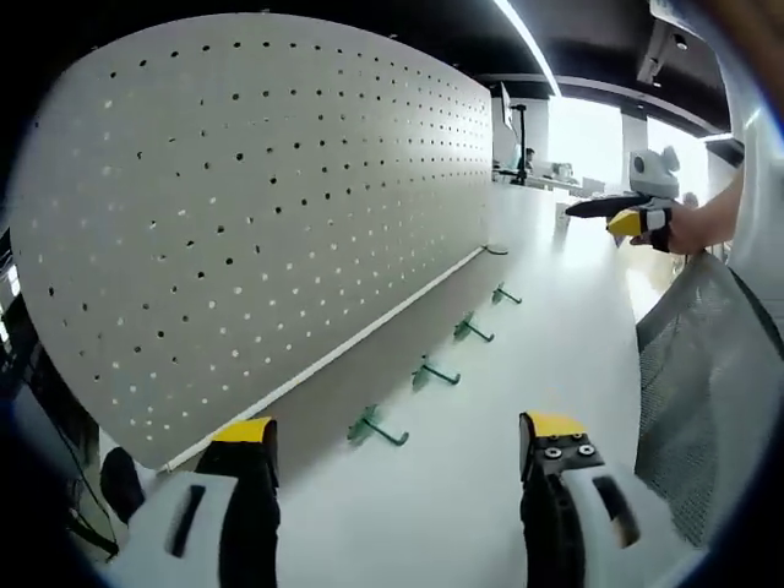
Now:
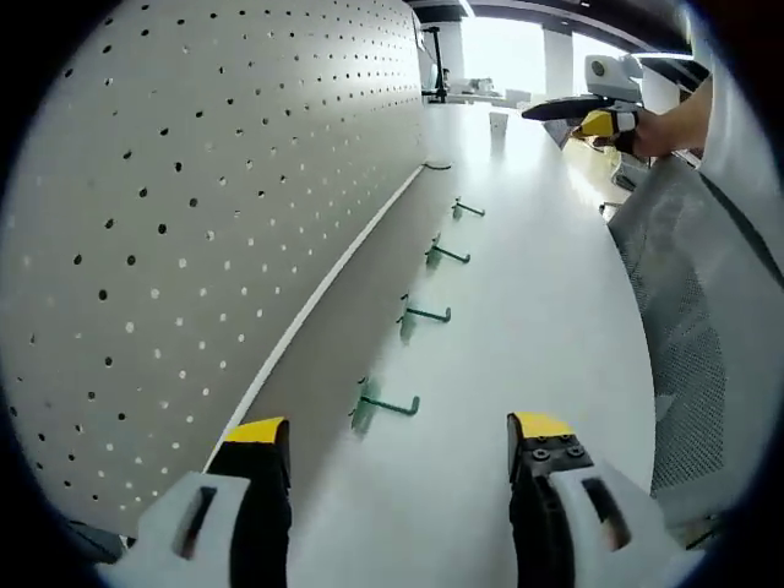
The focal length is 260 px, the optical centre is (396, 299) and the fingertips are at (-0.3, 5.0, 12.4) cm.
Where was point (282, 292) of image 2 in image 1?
[312, 336]
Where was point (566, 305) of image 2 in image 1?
[569, 392]
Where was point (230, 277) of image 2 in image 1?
[273, 311]
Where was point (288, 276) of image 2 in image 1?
[321, 325]
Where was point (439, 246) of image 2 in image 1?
[469, 323]
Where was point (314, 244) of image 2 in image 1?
[366, 297]
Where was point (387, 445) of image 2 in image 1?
[372, 462]
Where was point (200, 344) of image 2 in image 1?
[233, 352]
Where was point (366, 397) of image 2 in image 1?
[367, 421]
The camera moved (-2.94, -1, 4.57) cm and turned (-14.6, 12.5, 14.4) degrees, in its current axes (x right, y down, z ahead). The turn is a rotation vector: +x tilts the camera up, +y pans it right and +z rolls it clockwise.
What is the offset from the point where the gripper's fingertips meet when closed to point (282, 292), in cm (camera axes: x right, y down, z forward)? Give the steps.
In image 1: (312, 336)
Lens distortion: too large to triangulate
Estimated depth ~ 21.0 cm
Right of the camera ~ -9.9 cm
Down from the camera ~ -0.6 cm
From the fingertips = (right, down, depth) - fingertips = (-9.9, -0.6, 21.0) - (-0.3, 5.0, 12.4) = (-9.6, -5.6, 8.6) cm
Would the fingertips close on that exact spot? no
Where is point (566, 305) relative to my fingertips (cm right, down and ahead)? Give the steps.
In image 1: (569, 392)
Lens distortion: too large to triangulate
Estimated depth ~ 21.9 cm
Right of the camera ~ 17.0 cm
Down from the camera ~ 0.6 cm
From the fingertips = (right, down, depth) - fingertips = (17.0, 0.6, 21.9) - (-0.3, 5.0, 12.4) = (17.3, -4.4, 9.5) cm
Would the fingertips close on that exact spot? no
